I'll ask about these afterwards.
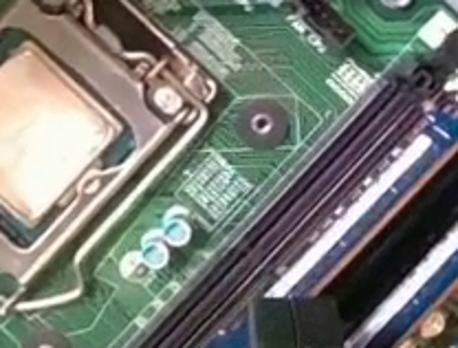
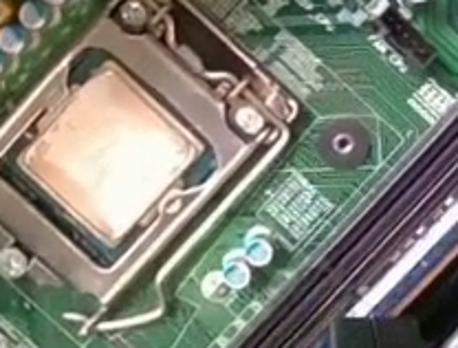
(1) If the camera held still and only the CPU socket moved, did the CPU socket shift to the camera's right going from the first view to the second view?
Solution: Yes
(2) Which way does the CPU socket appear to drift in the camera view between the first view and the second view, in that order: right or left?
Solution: Right
